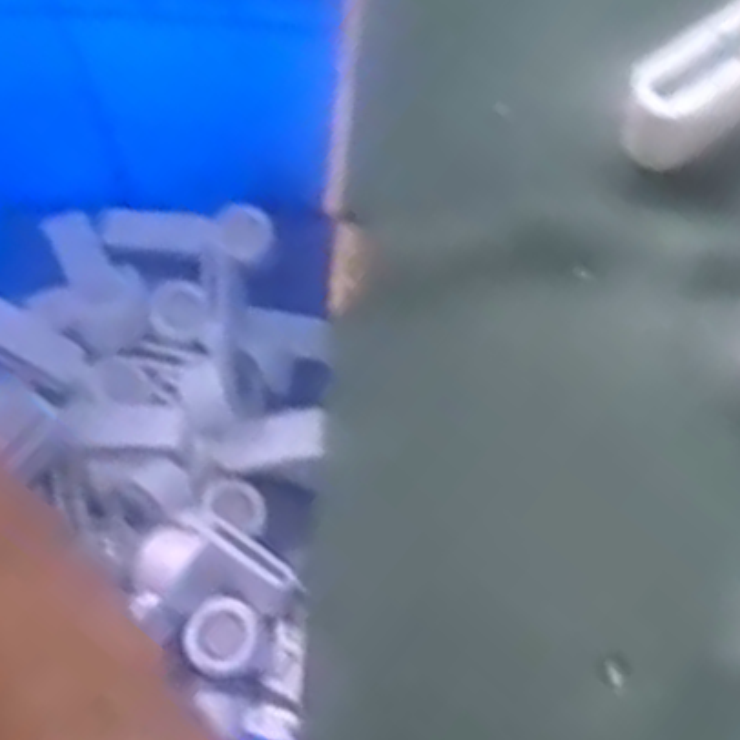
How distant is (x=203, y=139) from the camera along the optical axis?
41.78 inches

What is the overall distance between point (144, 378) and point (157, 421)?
0.226 feet

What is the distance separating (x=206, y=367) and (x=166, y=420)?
0.064 metres

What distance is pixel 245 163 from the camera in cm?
107.8

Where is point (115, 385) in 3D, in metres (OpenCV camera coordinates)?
(-0.210, 0.011, 1.111)

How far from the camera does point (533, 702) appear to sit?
15.94 inches

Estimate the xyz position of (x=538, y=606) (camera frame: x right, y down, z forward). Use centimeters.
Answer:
(5.2, 7.2, 40.9)

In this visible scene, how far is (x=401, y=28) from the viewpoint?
0.490 meters

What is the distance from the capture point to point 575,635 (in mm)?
407

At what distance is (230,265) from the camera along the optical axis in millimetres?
1108

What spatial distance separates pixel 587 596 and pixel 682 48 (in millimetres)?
179

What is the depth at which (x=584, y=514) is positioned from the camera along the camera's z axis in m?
0.411

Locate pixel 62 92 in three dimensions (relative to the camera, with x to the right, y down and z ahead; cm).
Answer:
(-23.9, -21.7, 102.2)

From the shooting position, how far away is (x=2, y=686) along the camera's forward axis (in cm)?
32.9

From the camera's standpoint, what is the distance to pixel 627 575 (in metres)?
0.407
